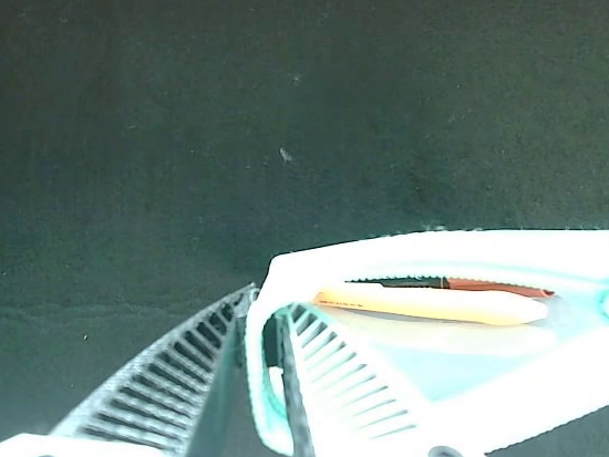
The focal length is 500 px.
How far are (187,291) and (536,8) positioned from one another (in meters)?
0.207

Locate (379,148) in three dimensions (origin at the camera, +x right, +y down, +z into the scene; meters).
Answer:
(0.035, -0.037, 0.231)

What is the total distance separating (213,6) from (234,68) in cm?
3.2

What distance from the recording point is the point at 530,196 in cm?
22.9

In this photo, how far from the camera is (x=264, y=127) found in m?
0.233

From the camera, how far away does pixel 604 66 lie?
0.746 ft

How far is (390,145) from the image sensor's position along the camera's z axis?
0.756 feet

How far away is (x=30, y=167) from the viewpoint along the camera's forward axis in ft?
0.780

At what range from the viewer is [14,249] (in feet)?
0.782

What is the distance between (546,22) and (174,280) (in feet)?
0.684

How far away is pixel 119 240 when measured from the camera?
23.6 centimetres

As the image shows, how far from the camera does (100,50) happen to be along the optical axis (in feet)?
0.785

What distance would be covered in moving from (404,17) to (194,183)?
0.124m

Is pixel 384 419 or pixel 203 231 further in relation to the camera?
pixel 203 231

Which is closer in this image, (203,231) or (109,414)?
(109,414)

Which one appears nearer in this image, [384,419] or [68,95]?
[384,419]

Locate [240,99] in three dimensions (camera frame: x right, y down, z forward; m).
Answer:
(-0.030, -0.061, 0.234)
